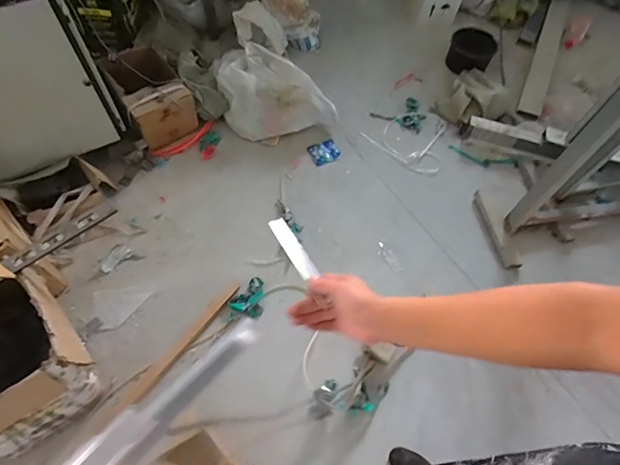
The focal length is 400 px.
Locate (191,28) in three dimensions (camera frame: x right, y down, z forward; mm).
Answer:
(-601, -1034, 2044)

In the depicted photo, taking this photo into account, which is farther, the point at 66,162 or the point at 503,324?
the point at 66,162

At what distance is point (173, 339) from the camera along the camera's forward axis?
53.08 inches

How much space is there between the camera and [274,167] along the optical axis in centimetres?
172.6

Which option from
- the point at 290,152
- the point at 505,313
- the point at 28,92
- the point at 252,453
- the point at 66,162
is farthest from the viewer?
the point at 290,152

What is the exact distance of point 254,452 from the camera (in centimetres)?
116.6

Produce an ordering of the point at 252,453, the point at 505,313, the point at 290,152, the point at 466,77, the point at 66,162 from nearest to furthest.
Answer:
the point at 505,313 → the point at 252,453 → the point at 66,162 → the point at 290,152 → the point at 466,77

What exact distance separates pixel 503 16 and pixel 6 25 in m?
2.253

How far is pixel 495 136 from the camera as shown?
5.890ft

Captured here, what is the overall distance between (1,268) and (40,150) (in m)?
0.772

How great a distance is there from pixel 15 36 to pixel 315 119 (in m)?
1.105

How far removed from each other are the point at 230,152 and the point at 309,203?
42.7 centimetres

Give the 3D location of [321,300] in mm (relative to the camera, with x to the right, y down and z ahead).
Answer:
(15, 94, 562)

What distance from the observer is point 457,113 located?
1892mm

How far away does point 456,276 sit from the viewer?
1.525 meters

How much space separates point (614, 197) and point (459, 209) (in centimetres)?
62.3

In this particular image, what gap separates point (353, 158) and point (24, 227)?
1.294 metres

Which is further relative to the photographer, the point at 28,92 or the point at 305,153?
the point at 305,153

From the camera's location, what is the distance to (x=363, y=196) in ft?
5.567

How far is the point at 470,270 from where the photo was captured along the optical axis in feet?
5.010

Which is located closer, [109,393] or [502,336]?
[502,336]

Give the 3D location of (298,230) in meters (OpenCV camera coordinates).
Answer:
(-0.046, -0.006, 1.585)

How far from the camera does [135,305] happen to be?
1.403 metres
